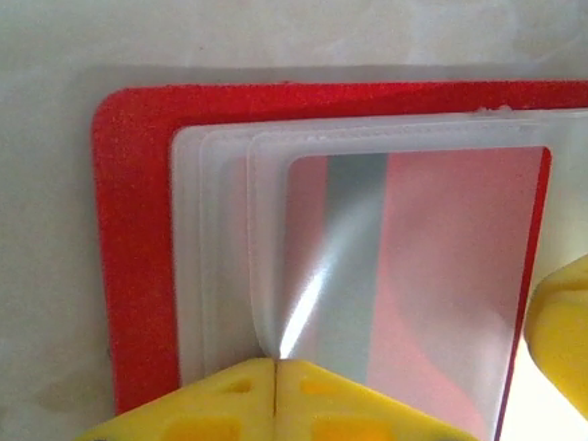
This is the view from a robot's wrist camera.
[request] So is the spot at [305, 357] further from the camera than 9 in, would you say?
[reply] no
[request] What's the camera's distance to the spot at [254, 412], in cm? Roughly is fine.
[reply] Close to 7 cm.
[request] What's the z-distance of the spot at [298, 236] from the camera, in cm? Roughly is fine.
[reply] I'd say 9 cm.
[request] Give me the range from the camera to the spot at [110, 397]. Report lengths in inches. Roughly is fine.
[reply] I'd estimate 3 in.
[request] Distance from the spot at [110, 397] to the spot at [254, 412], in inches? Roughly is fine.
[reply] Around 1 in.
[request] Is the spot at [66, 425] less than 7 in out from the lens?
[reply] yes
